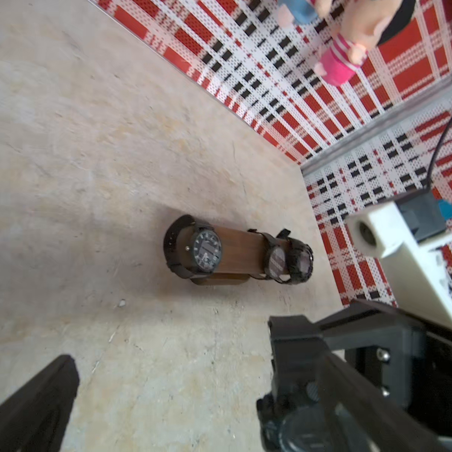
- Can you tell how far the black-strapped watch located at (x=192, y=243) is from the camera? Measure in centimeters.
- 24.5 centimeters
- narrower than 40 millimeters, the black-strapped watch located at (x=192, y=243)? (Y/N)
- N
